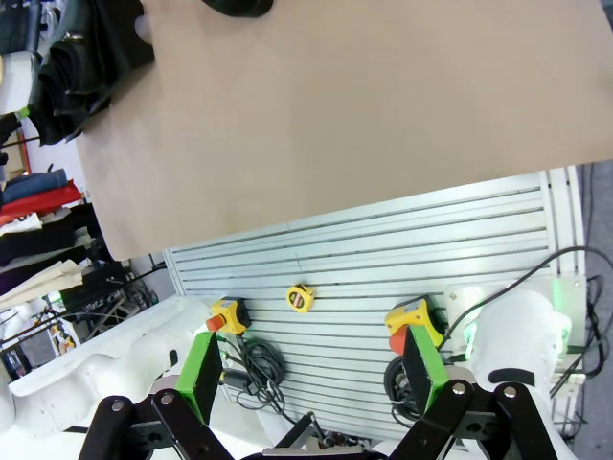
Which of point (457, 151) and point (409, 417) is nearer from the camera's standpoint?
point (457, 151)

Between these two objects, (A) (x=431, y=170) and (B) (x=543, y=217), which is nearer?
(A) (x=431, y=170)

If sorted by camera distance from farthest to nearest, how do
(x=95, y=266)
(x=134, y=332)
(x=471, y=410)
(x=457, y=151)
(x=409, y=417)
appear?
(x=95, y=266) > (x=134, y=332) > (x=409, y=417) > (x=457, y=151) > (x=471, y=410)

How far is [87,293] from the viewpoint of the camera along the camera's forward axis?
2.38 m

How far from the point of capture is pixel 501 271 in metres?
0.49

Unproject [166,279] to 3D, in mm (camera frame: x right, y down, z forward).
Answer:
(-1123, 344, 2645)

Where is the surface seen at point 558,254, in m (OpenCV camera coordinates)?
(0.375, 0.026, 0.420)

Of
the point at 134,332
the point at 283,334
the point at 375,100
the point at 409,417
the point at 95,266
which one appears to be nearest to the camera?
the point at 375,100

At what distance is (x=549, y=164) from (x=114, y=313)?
358.7cm

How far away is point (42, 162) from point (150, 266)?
9.501 ft

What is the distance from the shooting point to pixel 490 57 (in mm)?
293

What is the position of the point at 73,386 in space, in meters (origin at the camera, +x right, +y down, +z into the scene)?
(-0.536, 0.346, 0.624)

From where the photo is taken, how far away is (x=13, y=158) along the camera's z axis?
3972mm

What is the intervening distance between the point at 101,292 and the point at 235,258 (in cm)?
229.1

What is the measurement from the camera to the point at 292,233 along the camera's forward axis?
702 millimetres

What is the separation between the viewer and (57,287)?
1481 mm

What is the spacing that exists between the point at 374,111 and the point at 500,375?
340 mm

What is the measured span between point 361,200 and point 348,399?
21.94 inches

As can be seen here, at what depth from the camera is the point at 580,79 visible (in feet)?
0.80

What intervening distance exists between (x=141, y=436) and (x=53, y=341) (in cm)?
400.7

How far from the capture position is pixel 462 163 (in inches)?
13.85

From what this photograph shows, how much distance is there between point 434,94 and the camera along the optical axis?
1.122ft

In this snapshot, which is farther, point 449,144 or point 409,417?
point 409,417
